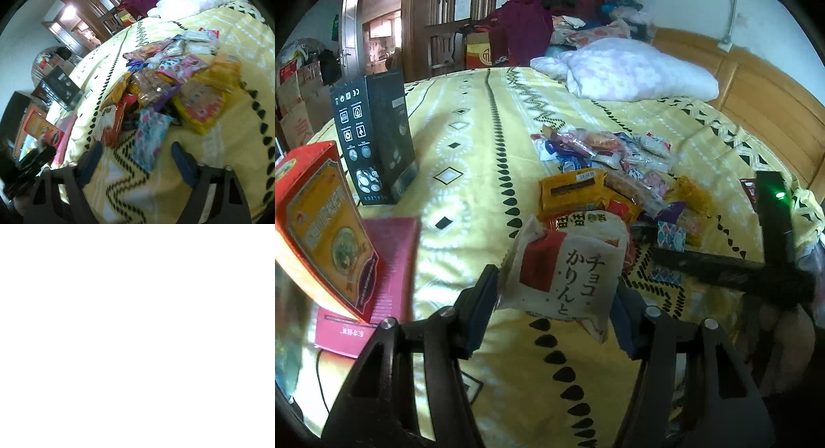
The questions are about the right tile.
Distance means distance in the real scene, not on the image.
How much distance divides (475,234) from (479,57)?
1.629m

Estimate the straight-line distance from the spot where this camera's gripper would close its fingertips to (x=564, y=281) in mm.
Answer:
42

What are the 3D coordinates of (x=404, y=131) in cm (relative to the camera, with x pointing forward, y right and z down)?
(24.8, -21.7, -13.3)

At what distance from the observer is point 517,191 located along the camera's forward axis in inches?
11.63

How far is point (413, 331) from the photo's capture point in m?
0.062

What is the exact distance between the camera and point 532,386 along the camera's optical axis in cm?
12.9

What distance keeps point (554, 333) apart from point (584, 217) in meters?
0.128

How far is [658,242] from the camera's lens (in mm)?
220

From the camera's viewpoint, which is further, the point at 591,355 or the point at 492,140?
the point at 492,140

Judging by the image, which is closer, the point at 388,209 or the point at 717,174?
the point at 388,209

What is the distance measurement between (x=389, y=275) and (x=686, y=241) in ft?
1.207

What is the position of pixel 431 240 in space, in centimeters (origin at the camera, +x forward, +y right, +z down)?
(22.3, -13.6, 2.5)

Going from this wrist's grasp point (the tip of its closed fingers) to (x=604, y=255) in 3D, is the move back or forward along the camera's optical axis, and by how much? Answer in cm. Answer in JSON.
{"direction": "back", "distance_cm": 4.0}

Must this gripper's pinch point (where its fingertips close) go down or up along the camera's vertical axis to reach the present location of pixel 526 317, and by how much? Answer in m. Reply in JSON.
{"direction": "down", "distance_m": 0.055}

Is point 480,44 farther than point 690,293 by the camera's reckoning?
Yes

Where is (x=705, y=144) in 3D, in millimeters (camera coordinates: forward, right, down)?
(451, 457, -213)

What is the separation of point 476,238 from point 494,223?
0.031 meters

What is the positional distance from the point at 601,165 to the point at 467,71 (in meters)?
1.054

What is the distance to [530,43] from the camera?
1137 millimetres

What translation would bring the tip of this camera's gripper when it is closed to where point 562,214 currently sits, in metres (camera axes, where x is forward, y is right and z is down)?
(0.122, 0.020, -0.041)

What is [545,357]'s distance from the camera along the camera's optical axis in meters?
0.150

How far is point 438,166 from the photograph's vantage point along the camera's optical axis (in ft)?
1.036

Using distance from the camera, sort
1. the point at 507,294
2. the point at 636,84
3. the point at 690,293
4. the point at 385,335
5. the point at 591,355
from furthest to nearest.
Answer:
1. the point at 636,84
2. the point at 690,293
3. the point at 591,355
4. the point at 507,294
5. the point at 385,335

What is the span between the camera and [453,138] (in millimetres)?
381

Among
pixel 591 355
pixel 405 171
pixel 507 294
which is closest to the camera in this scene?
pixel 507 294

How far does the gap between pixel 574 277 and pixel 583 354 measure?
4.44 inches

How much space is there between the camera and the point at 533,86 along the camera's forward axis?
71.8cm
